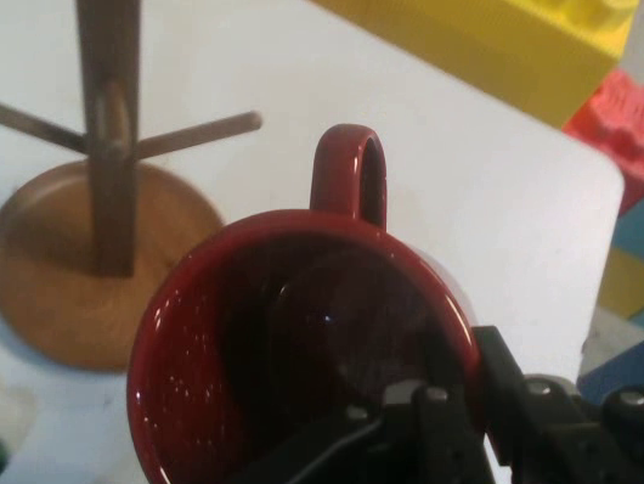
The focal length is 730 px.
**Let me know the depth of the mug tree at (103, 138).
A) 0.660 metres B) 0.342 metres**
B)

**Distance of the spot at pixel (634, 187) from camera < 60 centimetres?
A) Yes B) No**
B)

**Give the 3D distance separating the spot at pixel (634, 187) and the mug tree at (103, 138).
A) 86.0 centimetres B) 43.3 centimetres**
A)

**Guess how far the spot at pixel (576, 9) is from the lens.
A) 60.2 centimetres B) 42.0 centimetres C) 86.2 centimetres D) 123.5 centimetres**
C)

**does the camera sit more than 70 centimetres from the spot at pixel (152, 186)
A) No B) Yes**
A)

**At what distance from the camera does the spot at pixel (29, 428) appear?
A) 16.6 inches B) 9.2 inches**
A)

